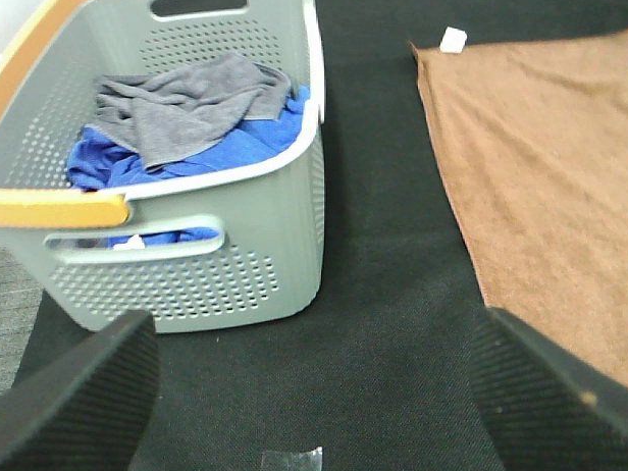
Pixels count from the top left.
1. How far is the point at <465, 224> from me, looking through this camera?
Approximately 0.503 m.
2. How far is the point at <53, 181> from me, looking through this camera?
Approximately 0.473 m.
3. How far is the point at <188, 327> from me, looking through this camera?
Approximately 0.439 m.
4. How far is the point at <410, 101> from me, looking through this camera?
Approximately 0.644 m.
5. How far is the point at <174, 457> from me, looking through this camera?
Approximately 0.388 m.
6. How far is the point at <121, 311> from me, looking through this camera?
Approximately 0.418 m.
